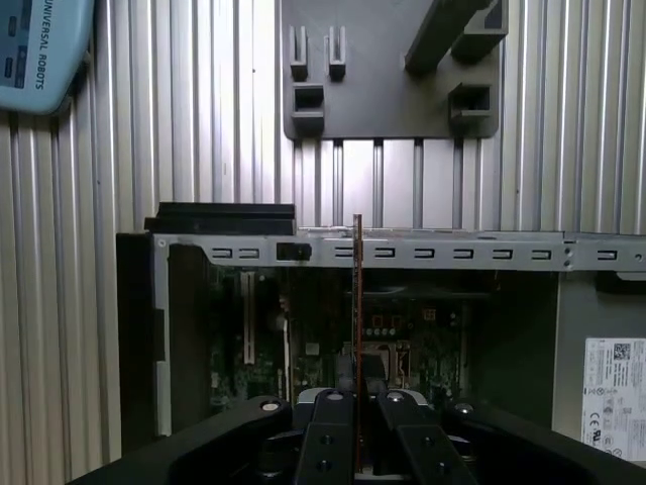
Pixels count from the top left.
> How far does pixel (557, 33) lie from the point of view of this shot?
A) 586 mm
B) 244 mm
C) 379 mm
D) 908 mm
C
> Given pixel (556, 289) and pixel (544, 117), return the one closer to the camera.
A) pixel (544, 117)
B) pixel (556, 289)
B
> what is distance of pixel (141, 296) to the camera
A) 381 mm
B) 227 mm
C) 135 mm
B
> Please determine whether pixel (228, 83) is closer to the camera than pixel (164, 259).
A) Yes
B) No
B
> Report the point-to-point distance between pixel (164, 259) and pixel (544, 117).
A) 231 mm
B) 367 mm
B
> Range to pixel (15, 296)?
A) 123 mm
B) 220 mm
C) 396 mm
D) 711 mm
C
> What distance is there between pixel (228, 83) and pixel (141, 296)?
A) 115 mm
B) 242 mm
B
